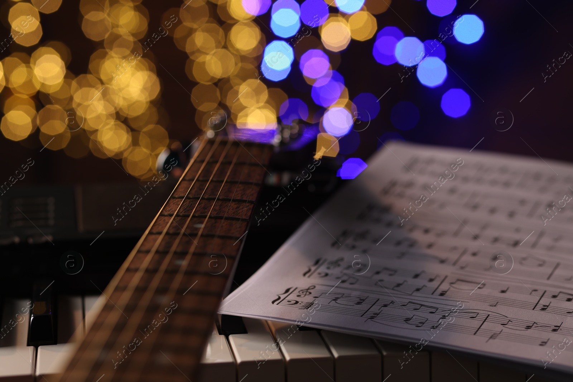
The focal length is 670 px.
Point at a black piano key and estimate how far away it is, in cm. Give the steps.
Location: (43, 315)
Opposite edges: (42, 344), (44, 280)
Span in pixels = sqrt((44 - 42)**2 + (344 - 280)**2) = 64 px
Real span ~ 5.5 cm
Depth = focal length * real span / span in pixels = 670 * 5.5 / 64 = 57.6 cm
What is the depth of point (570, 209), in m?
0.700
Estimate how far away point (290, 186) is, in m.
0.682
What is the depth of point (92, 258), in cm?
62.3
